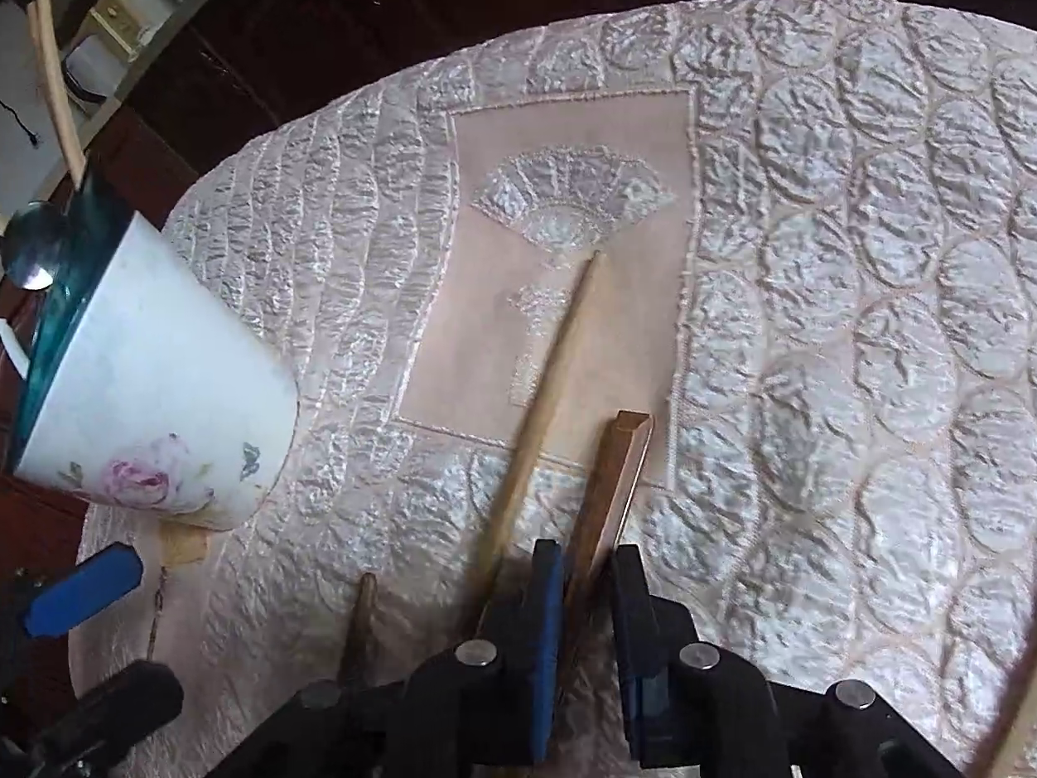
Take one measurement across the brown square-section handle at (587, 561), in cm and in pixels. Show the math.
Physical size ≈ 6.3 cm
Edge pixels: (562, 645), (633, 411)
Size in pixels = √((633 − 562)² + (645 − 411)²) = 245 px
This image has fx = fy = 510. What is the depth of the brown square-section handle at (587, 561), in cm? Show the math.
Depth = focal length × physical size / size in pixels = 510 × 6.3 / 245 = 13.1 cm
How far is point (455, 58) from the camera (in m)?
0.177
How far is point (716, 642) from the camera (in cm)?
10.9
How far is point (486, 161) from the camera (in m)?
0.178
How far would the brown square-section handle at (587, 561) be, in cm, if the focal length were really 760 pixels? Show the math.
Depth = focal length × physical size / size in pixels = 760 × 6.3 / 245 = 19.5 cm
